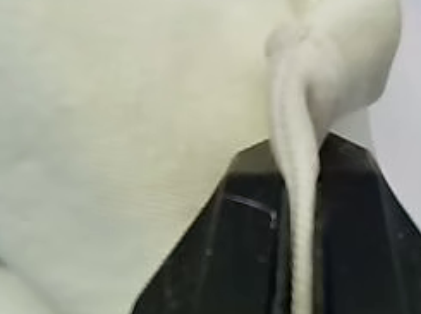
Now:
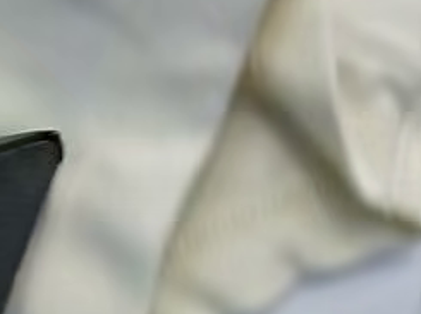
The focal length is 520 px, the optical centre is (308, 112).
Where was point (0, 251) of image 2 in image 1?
on the gripper
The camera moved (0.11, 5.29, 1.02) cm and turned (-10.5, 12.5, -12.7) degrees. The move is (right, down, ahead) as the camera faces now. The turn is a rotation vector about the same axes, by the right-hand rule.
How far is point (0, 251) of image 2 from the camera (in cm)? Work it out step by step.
Match in image 1: it moves with the camera, so can't triangulate
Depth by eye ≈ 8.5 cm
